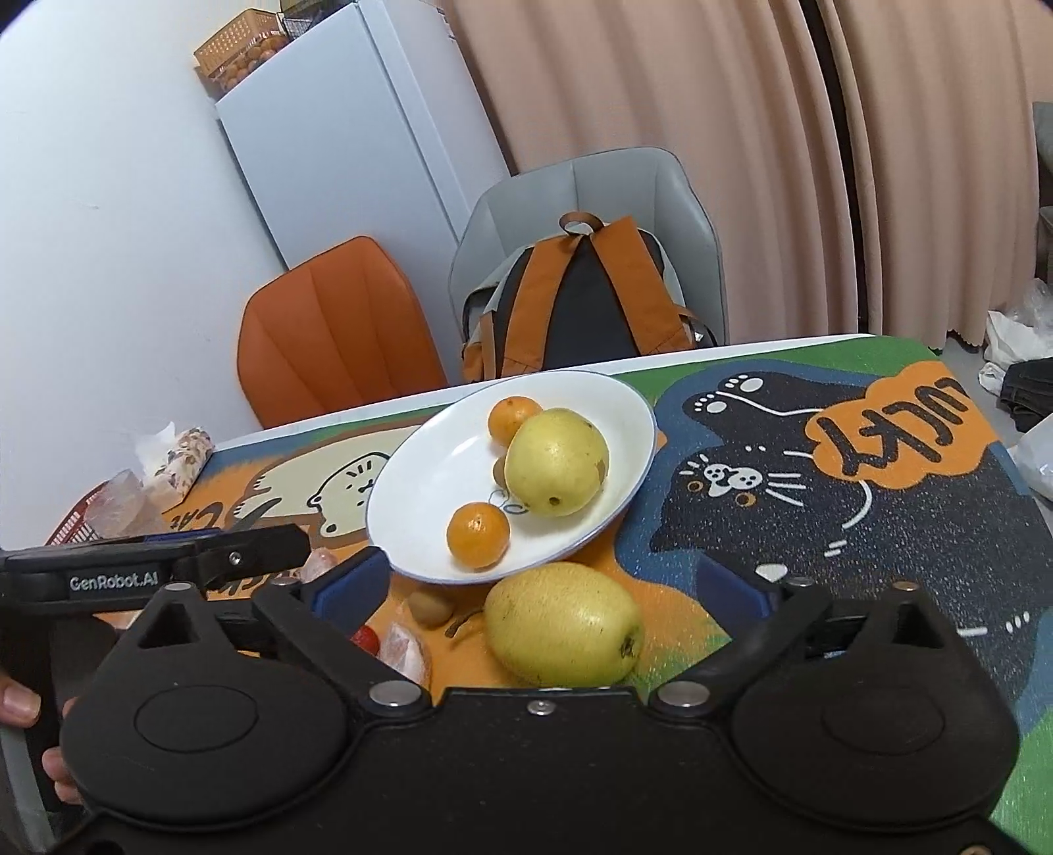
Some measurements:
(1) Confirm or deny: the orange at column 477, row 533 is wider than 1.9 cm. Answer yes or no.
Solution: yes
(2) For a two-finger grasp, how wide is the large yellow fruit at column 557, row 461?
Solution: 6.1 cm
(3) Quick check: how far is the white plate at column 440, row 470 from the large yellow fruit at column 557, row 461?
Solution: 13.9 cm
